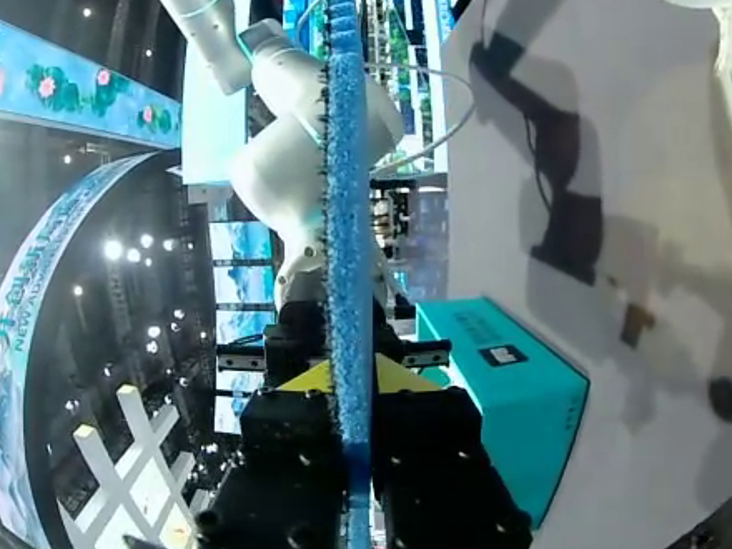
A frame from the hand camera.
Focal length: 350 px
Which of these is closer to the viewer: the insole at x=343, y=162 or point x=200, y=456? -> the insole at x=343, y=162
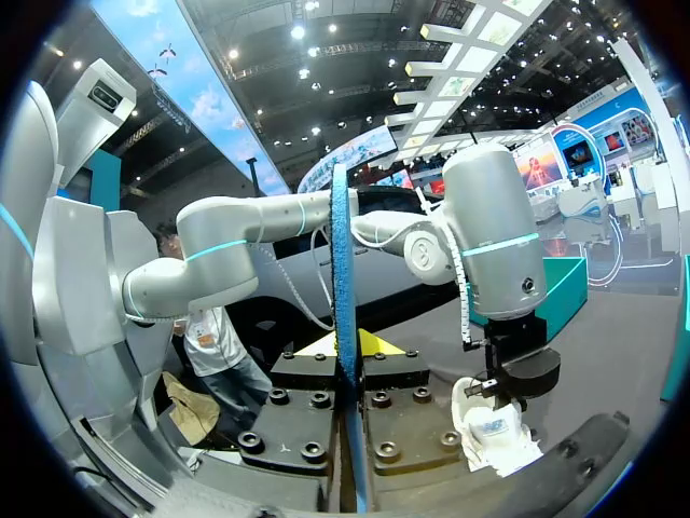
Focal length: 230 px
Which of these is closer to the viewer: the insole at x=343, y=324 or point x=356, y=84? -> the insole at x=343, y=324
